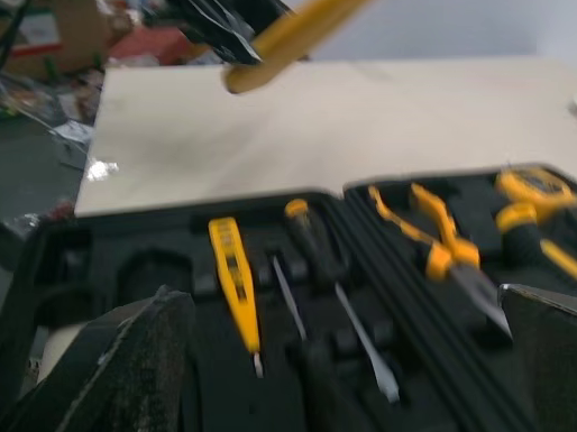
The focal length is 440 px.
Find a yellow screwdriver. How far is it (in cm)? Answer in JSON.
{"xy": [232, 264], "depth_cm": 25.3}
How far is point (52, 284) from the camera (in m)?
0.242
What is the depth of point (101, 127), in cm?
46.3
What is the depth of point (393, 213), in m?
0.299
